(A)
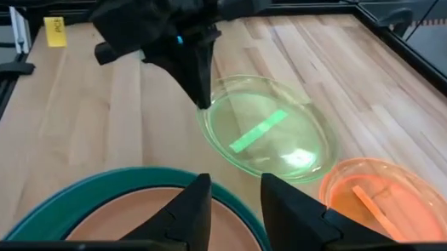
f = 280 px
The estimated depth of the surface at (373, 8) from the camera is 70.0 cm.
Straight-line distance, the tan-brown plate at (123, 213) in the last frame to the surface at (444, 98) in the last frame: 55.9 cm.
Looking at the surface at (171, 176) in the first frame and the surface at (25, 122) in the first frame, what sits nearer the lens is the surface at (171, 176) in the first frame.
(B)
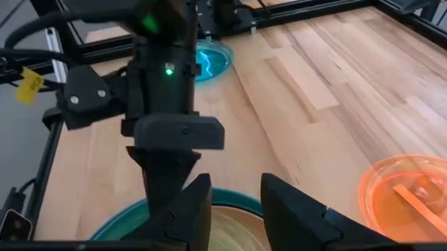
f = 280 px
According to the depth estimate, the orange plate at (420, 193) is 33.2 cm from the camera.
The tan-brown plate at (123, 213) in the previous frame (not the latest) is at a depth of 26.1 cm.
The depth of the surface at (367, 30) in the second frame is 61.9 cm.
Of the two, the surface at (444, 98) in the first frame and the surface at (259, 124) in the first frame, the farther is the surface at (444, 98) in the first frame.
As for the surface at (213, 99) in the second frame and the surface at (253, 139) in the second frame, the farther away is the surface at (213, 99) in the second frame.
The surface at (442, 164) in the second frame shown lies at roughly 35.7 cm from the camera.
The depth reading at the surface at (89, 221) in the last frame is 34.0 cm.
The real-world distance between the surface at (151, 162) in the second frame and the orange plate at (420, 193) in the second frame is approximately 32.2 cm.
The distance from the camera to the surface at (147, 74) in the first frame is 47.4 cm.
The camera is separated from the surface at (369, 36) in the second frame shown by 60.0 cm.
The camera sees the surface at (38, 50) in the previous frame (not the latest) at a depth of 49.9 cm.
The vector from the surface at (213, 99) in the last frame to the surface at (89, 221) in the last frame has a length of 27.4 cm.
